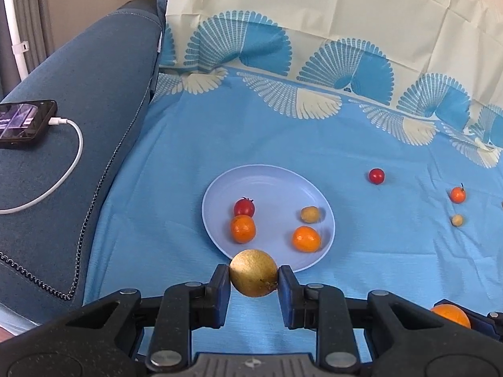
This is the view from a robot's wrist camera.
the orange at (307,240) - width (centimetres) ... 4
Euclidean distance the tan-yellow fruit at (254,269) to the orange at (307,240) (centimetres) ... 28
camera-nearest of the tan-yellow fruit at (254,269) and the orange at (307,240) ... tan-yellow fruit
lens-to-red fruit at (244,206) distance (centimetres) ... 42
